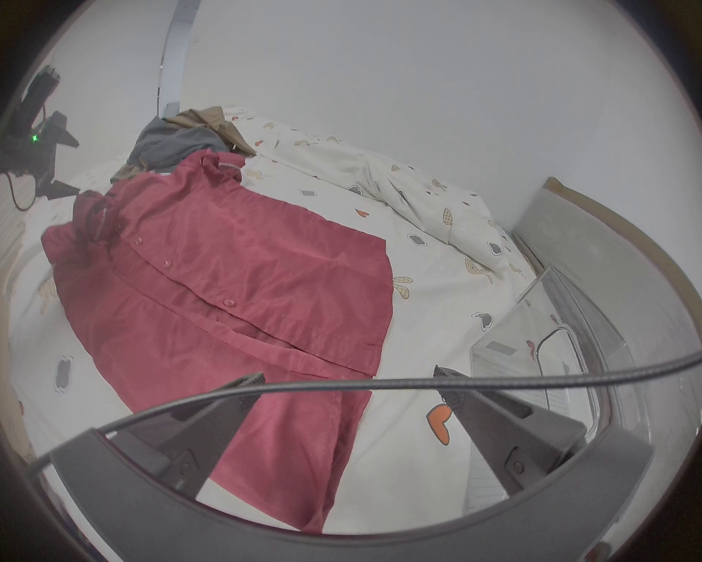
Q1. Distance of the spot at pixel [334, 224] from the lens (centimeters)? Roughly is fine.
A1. 33

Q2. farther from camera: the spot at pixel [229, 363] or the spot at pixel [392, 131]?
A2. spot at pixel [392, 131]

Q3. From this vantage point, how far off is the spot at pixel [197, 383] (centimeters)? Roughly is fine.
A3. 10

